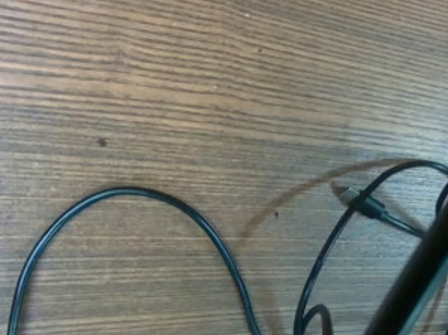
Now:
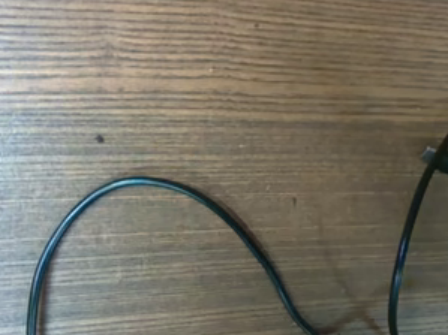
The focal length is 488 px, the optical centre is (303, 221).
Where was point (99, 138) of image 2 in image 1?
[101, 141]
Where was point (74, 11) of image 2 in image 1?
[88, 14]
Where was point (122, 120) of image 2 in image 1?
[125, 126]
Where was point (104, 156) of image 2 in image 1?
[104, 159]
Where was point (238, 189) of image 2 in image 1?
[228, 200]
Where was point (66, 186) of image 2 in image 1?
[63, 186]
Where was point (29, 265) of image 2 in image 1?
[15, 263]
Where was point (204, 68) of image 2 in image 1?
[209, 84]
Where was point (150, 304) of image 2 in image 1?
[134, 305]
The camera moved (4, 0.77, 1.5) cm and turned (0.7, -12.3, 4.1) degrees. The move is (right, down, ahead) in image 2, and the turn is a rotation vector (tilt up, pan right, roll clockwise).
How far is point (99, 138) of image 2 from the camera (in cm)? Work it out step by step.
Match in image 1: (101, 141)
Lens distortion: small
Corrected for the turn = (101, 141) rotated by (-0.7, 12.3, -4.1) degrees = (211, 162)
Disparity in x = 211 - 99 = 112 px
Pixels from centre = 211 - 303 = -92 px
Depth = (focal length * move right - pixels from centre * move ahead) / disparity = (488 * 4 - (-92) * 1.5) / 112 = (1952 - (-138)) / 112 = 2090 / 112 = 18.7 cm
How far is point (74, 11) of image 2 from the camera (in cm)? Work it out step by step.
Match in image 1: (88, 14)
Lens distortion: small
Corrected for the turn = (88, 14) rotated by (-0.7, 12.3, -4.1) degrees = (192, 46)
Disparity in x = 192 - 74 = 118 px
Pixels from centre = 192 - 303 = -111 px
Depth = (focal length * move right - pixels from centre * move ahead) / disparity = (488 * 4 - (-111) * 1.5) / 118 = (1952 - (-166.5)) / 118 = 2118.5 / 118 = 18.0 cm
